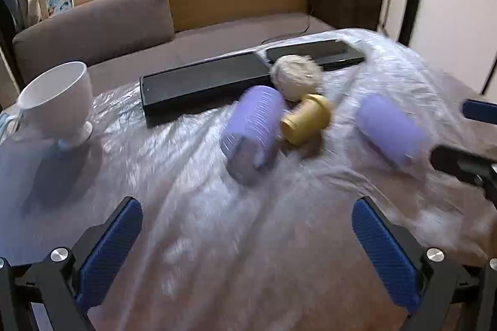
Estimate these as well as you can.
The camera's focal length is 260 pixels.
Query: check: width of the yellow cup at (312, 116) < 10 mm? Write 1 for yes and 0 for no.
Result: 0
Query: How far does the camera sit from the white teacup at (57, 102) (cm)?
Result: Around 18.8 cm
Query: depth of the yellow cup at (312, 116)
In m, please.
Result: Around 0.221 m
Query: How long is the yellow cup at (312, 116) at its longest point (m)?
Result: Around 0.052 m
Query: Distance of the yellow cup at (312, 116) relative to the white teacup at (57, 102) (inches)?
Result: Around 9.1 in
